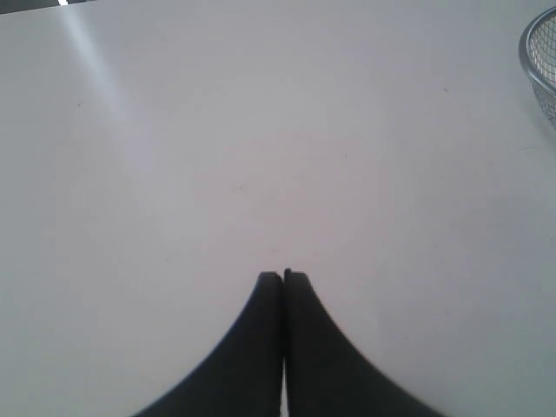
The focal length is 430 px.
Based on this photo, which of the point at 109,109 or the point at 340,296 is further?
the point at 109,109

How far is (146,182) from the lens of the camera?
1.144 ft

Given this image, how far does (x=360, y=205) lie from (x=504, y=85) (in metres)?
0.188

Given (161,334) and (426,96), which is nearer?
(161,334)

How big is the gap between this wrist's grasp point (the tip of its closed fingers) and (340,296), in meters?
0.140

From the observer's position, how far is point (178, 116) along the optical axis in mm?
412

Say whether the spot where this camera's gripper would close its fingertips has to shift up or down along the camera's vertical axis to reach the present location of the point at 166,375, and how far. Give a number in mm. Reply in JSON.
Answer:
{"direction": "down", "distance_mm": 68}

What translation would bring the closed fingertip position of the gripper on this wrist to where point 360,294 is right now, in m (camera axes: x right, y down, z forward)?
(0.047, 0.029, 0.131)

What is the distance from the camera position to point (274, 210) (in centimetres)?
30.7

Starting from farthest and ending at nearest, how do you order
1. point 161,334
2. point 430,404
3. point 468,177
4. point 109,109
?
1. point 109,109
2. point 468,177
3. point 161,334
4. point 430,404

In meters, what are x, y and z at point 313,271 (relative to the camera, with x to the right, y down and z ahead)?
(0.023, 0.051, 0.266)

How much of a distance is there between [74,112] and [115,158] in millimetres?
109

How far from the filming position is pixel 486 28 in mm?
446

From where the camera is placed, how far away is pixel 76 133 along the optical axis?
415 millimetres

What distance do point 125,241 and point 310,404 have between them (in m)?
0.268

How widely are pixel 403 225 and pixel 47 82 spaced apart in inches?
17.17

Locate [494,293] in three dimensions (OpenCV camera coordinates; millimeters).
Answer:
(122, 58, 241)

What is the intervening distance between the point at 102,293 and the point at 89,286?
1.3 cm

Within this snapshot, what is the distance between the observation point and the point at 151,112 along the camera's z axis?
424 millimetres

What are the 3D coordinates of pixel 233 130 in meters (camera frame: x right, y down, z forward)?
(-0.039, -0.052, 0.383)

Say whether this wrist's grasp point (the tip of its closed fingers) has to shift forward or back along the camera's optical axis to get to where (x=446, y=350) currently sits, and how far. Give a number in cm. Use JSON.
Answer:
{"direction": "forward", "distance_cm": 10.3}

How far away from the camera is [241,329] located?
8.6cm

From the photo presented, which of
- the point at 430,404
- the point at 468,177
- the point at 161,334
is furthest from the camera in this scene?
the point at 468,177

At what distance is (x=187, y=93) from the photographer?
0.440 m

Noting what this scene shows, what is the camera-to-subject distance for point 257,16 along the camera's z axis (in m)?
0.555

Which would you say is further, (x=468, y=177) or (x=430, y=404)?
(x=468, y=177)

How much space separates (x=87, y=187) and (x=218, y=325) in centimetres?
18.1
